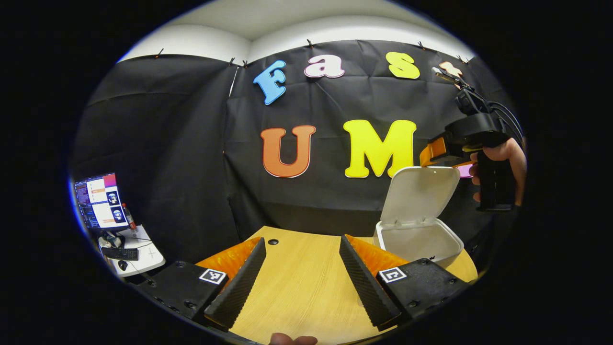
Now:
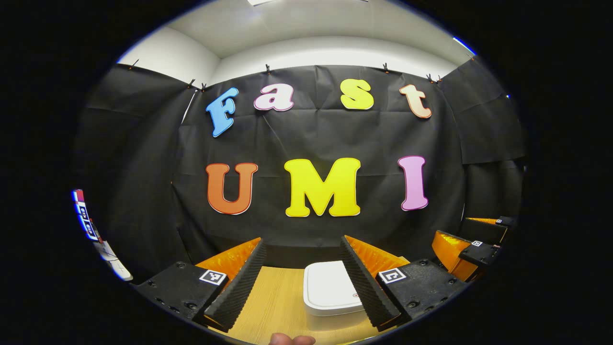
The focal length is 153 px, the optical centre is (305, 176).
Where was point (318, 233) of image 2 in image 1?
[376, 195]
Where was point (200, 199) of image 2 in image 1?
[254, 164]
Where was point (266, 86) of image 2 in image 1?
[313, 57]
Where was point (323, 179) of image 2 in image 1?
[382, 139]
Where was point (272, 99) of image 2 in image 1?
[322, 68]
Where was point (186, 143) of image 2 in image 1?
[235, 112]
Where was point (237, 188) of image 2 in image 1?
[294, 150]
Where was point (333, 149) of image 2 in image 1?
[389, 112]
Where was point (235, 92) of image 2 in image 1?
[282, 64]
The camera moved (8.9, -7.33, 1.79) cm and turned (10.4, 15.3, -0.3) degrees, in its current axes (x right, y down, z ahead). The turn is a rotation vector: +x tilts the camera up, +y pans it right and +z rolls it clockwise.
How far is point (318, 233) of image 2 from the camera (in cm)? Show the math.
Match in image 1: (376, 195)
Lens distortion: too large to triangulate
Depth by eye ~ 66.7 cm
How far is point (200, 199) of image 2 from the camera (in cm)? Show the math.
Match in image 1: (254, 164)
Lens distortion: too large to triangulate
Depth by eye ~ 67.7 cm
